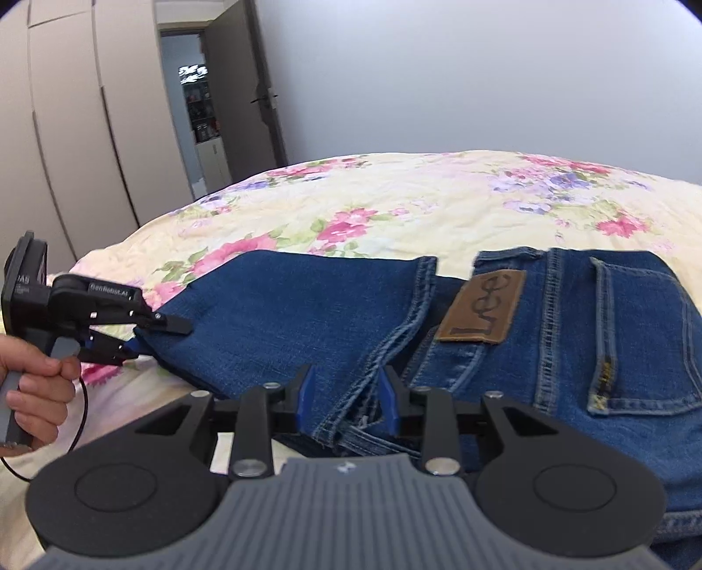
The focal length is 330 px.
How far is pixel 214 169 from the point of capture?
3.810m

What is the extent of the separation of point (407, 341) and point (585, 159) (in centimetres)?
192.6

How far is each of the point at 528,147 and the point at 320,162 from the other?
4.164 feet

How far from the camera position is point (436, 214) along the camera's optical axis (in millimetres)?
494

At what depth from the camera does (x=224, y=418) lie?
0.084 m

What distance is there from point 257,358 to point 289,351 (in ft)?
0.088

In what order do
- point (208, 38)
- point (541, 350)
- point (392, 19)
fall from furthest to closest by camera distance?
point (208, 38) → point (392, 19) → point (541, 350)

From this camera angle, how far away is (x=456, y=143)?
1.799 m

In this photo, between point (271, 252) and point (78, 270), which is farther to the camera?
point (78, 270)

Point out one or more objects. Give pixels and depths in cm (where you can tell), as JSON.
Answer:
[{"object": "pocket", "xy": [636, 333]}, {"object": "bed", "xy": [395, 197], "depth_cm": 60.0}]

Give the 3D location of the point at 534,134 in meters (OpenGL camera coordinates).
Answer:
(1.067, 0.922, -1.507)

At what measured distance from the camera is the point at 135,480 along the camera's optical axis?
4.6 centimetres

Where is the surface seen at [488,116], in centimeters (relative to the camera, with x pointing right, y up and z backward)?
(82.5, 105.0, -160.0)

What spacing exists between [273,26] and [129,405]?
289.7 centimetres

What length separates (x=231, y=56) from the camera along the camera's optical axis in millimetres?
2032

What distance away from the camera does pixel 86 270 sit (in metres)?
0.563

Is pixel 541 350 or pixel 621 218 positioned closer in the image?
pixel 541 350

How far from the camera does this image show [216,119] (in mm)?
2548
